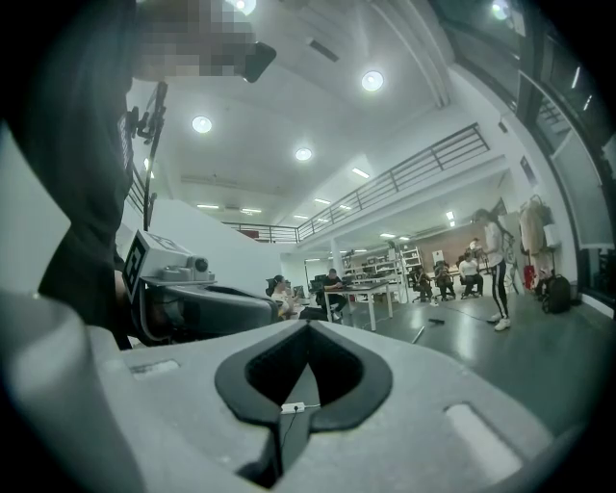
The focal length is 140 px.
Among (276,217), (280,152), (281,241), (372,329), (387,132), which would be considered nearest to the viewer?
(372,329)

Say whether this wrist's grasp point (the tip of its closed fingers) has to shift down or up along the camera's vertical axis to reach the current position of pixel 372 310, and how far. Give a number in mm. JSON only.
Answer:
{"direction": "down", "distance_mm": 978}

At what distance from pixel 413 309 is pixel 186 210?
585.5 centimetres

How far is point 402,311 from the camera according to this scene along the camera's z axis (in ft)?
8.535

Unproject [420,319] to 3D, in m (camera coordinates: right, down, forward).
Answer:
(1.915, 1.240, 2.003)

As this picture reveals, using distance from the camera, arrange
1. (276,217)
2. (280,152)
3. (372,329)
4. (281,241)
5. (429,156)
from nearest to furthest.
(372,329) → (429,156) → (280,152) → (281,241) → (276,217)

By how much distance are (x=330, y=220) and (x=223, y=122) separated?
4.789 m

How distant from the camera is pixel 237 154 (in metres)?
4.234

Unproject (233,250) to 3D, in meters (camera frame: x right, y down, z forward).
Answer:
(-2.047, 0.091, 3.668)

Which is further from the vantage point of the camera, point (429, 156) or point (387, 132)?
point (387, 132)

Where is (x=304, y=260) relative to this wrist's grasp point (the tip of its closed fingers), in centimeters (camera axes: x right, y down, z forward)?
(-22.8, 61.1, 726.6)

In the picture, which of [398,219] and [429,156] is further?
[398,219]

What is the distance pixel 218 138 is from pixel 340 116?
374.5 cm

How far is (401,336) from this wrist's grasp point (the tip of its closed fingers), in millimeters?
2383

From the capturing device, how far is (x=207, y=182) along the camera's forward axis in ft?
17.031

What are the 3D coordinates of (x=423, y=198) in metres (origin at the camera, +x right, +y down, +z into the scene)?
(2.555, -1.094, 2.690)

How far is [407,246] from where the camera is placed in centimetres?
623.9

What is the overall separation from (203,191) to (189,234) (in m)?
4.045

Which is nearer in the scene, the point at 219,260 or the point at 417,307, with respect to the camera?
the point at 417,307

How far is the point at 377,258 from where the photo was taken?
3.829m

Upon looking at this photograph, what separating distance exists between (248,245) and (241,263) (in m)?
0.629

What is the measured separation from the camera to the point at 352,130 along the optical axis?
3.667 m

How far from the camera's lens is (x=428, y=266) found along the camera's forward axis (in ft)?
18.456

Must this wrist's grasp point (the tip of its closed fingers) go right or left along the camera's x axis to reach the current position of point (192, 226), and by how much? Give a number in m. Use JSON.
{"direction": "left", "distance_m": 2.917}

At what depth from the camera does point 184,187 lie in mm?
5072

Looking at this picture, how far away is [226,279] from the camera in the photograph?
3276 millimetres

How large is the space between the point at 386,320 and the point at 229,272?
3.696 metres
